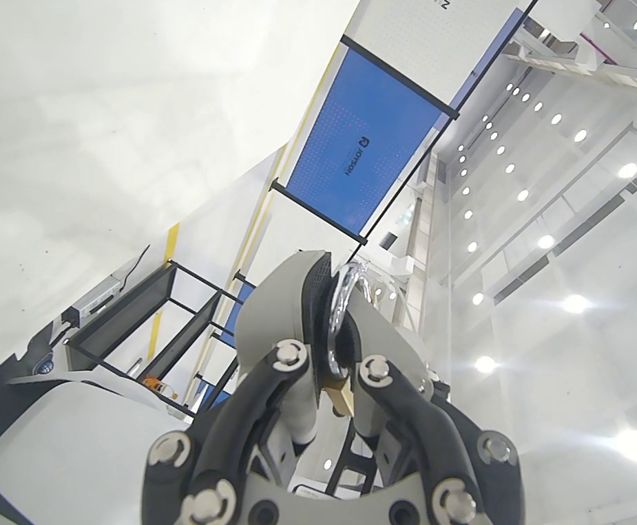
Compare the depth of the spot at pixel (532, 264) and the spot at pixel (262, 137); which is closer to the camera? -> spot at pixel (262, 137)
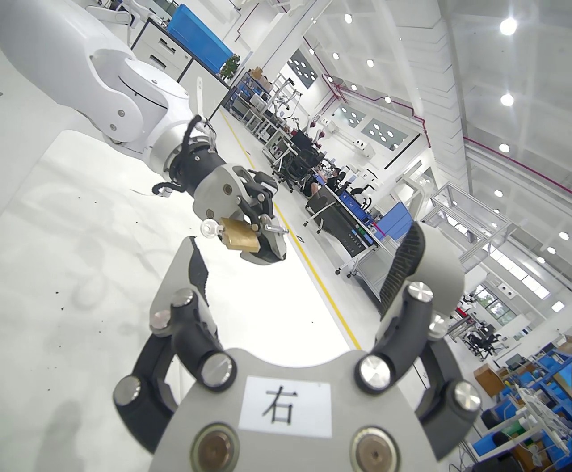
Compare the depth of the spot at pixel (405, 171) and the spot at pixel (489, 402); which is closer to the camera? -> spot at pixel (489, 402)
